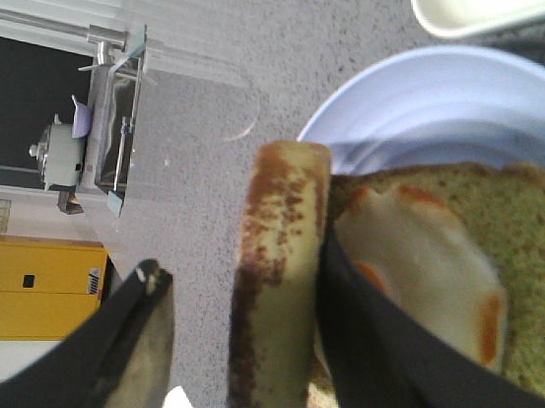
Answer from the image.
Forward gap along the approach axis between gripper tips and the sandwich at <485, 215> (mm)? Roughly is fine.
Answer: 38 mm
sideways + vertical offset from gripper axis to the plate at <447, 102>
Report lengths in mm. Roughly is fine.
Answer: 81 mm to the right / 25 mm up
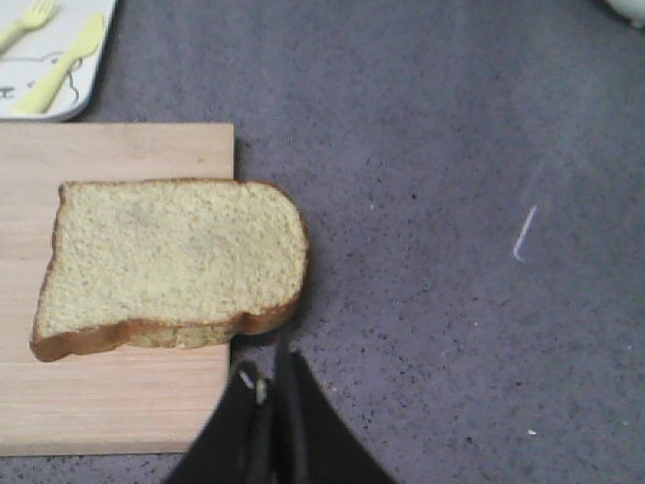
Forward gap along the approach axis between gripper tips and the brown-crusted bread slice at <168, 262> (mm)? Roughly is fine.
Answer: 202 mm
